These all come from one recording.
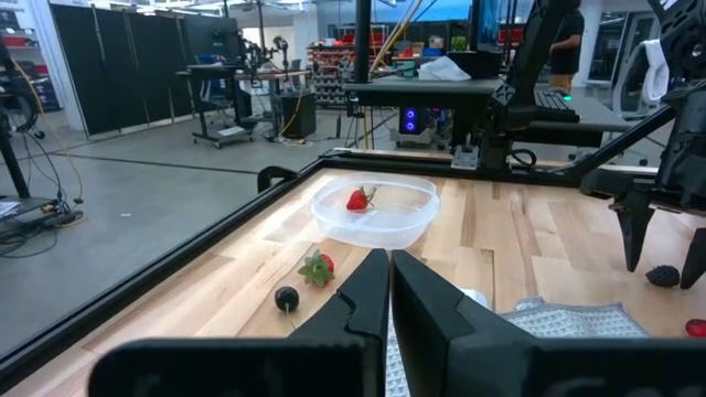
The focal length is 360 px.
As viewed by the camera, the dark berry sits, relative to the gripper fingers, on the right.
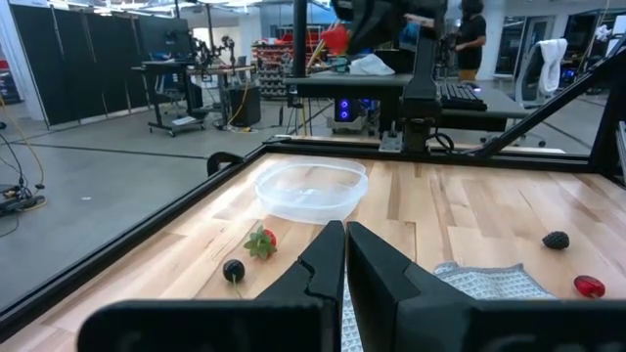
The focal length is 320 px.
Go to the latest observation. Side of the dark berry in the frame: right.
